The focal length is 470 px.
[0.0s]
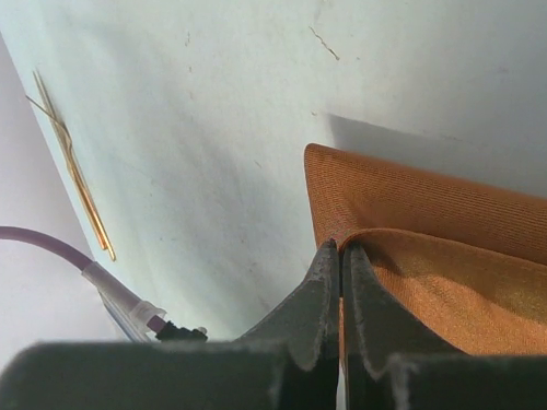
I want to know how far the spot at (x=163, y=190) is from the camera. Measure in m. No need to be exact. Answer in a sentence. That's 0.35m.
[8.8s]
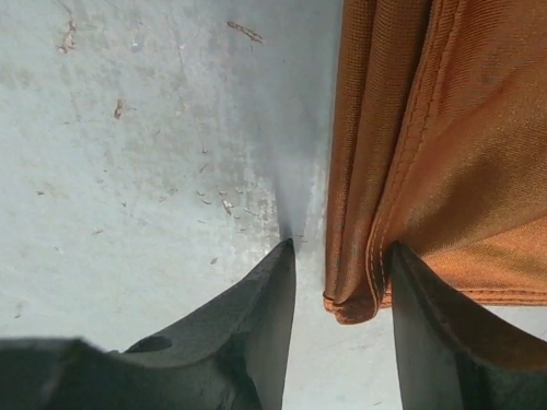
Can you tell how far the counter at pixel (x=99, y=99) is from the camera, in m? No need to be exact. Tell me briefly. About 0.11m from the camera.
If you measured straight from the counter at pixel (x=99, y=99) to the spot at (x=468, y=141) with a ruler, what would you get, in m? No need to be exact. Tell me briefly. Around 0.09m.
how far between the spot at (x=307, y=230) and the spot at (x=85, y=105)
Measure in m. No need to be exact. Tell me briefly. Around 0.07m.
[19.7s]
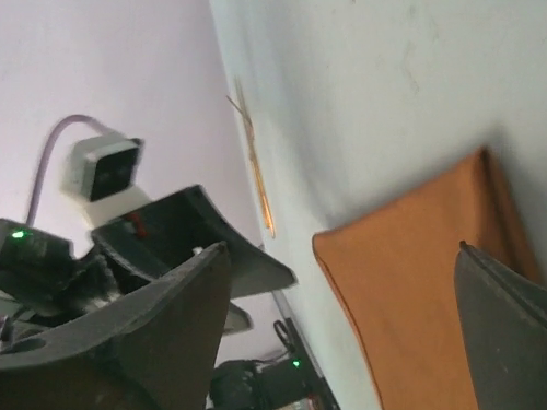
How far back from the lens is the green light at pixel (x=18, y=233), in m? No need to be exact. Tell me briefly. Around 0.39m.
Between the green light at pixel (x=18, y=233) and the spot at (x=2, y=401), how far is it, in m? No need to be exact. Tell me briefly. Just about 0.37m.
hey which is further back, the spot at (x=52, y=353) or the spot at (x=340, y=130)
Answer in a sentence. The spot at (x=340, y=130) is the farther one.
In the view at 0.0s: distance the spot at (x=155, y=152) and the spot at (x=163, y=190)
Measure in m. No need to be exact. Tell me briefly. Roughly 0.03m.
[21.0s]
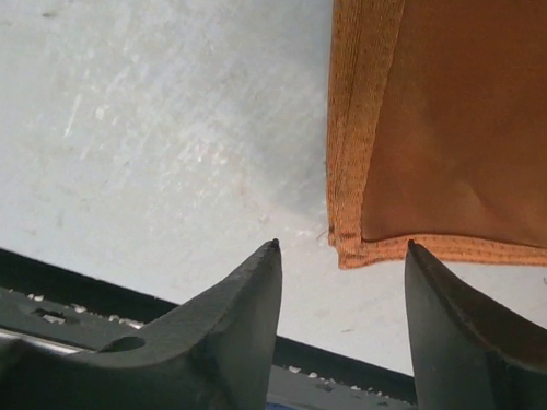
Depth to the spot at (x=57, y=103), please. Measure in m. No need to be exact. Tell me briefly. Somewhere near 0.13m.
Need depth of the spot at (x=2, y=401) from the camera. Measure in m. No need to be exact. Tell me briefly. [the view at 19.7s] Roughly 0.06m.
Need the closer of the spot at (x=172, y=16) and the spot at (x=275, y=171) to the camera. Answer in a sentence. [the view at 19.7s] The spot at (x=275, y=171) is nearer the lens.
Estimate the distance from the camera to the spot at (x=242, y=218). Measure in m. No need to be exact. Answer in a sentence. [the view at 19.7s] The spot at (x=242, y=218) sits about 0.93m away.
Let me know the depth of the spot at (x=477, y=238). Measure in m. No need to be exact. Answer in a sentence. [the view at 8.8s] Its depth is about 0.13m.
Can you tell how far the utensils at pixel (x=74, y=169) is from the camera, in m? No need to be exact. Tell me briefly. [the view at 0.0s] Roughly 0.57m from the viewpoint.
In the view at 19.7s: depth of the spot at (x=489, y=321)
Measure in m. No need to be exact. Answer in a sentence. That's 0.11m.
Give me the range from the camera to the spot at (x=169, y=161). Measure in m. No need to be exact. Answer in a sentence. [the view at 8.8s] The depth is 0.13m.
